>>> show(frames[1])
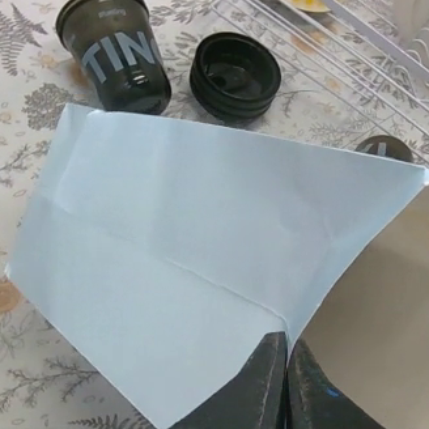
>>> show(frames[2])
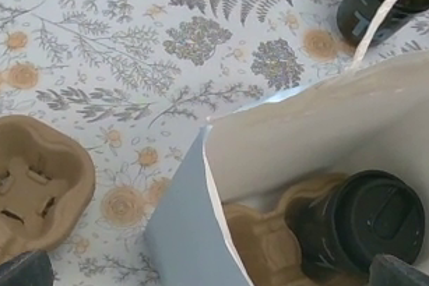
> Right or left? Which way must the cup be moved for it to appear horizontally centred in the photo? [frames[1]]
right
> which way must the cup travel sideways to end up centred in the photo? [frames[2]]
left
